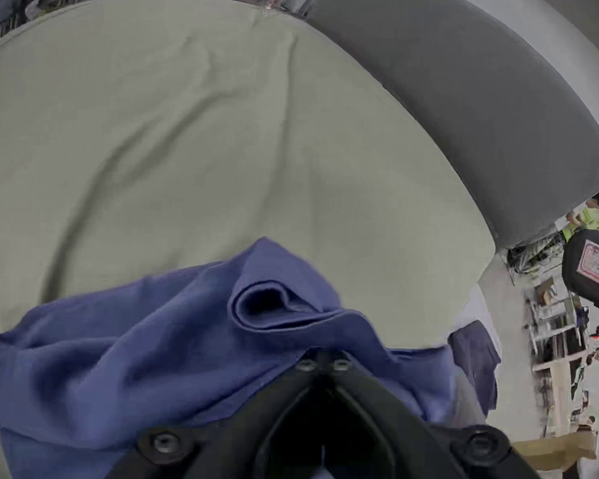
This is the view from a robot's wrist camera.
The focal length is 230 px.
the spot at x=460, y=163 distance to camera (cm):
53.9
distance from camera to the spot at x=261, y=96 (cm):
28.1
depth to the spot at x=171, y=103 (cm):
20.3
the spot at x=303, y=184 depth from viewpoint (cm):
23.5
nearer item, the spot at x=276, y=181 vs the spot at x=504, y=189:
spot at x=276, y=181
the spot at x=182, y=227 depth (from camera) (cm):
16.0
